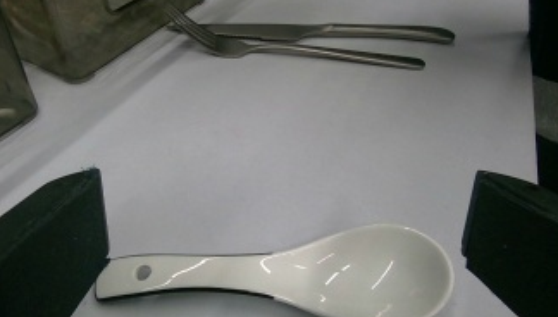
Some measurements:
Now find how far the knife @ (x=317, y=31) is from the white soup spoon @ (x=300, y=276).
20.6 cm
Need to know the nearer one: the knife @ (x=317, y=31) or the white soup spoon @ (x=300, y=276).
the white soup spoon
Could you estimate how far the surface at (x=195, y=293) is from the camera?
14.4 cm
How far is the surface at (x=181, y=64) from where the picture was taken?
24.5 cm
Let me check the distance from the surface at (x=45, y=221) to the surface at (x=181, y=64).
20.0 cm
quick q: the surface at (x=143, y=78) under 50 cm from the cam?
yes
